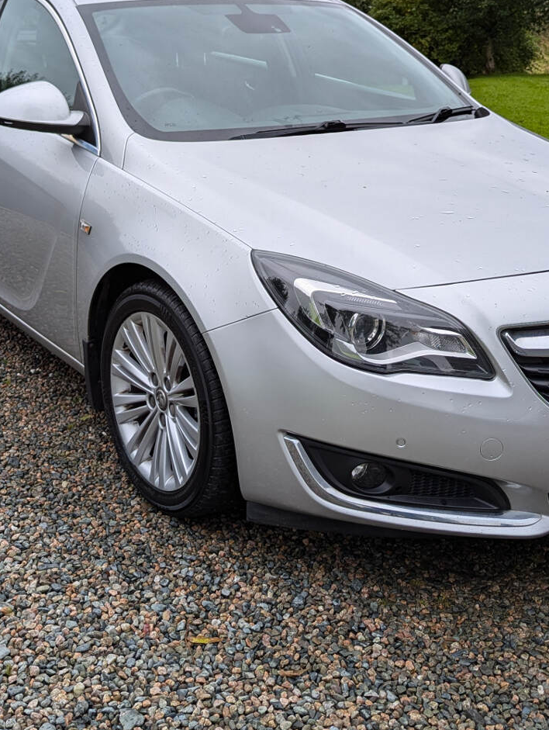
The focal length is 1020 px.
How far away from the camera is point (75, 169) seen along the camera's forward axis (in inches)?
132

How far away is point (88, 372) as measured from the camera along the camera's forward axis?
3.42 m

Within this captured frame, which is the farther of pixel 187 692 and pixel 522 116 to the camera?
pixel 522 116

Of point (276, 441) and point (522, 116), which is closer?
point (276, 441)

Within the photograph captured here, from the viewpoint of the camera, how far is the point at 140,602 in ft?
9.34

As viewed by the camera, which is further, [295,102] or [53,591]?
[295,102]

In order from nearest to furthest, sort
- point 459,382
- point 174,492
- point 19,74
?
point 459,382
point 174,492
point 19,74

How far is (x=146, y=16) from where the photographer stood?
12.3 feet

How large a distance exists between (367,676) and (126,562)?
794 mm

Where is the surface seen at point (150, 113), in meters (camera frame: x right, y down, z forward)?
(-0.42, -0.84, 3.33)

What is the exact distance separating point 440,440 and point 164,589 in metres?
0.91

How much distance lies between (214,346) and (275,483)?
398 mm

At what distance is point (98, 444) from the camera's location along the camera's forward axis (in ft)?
12.1

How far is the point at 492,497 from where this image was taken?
2647 mm

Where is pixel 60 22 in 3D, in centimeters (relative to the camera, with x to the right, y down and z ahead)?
(-80, -128, 369)

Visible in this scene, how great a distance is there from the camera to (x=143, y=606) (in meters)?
2.83

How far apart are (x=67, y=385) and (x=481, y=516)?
207 cm

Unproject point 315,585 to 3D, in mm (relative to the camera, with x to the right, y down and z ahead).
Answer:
(115, 614, 2956)

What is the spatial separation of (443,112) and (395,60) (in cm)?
44

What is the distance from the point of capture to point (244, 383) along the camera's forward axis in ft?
8.83

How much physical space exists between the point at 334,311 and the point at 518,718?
41.0 inches

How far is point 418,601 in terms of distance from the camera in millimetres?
2895

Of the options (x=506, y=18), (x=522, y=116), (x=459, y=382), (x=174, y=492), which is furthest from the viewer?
(x=506, y=18)
